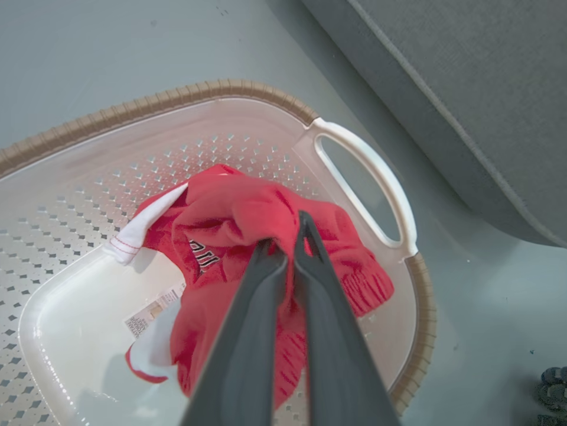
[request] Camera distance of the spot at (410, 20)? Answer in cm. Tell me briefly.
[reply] 26.5cm or so.
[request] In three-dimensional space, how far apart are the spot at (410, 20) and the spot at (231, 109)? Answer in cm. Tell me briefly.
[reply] About 20.2cm, straight-line.
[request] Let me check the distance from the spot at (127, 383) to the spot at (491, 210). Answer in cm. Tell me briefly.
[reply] ~39.5cm
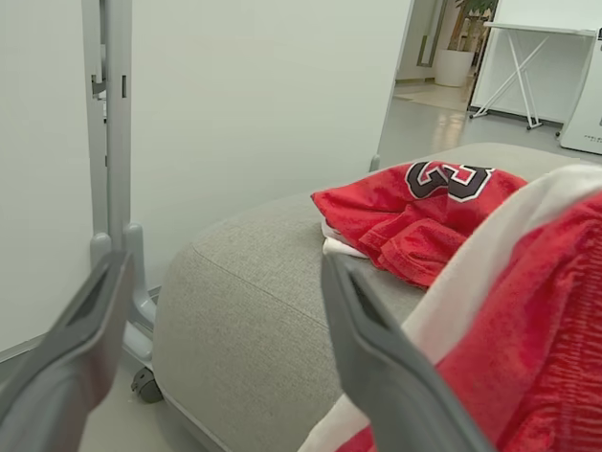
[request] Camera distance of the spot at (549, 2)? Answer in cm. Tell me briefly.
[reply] 339.2cm or so.
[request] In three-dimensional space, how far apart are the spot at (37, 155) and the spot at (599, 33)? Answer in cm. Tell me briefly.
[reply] About 305.0cm, straight-line.
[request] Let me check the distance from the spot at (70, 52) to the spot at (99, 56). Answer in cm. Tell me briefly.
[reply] ~4.8cm
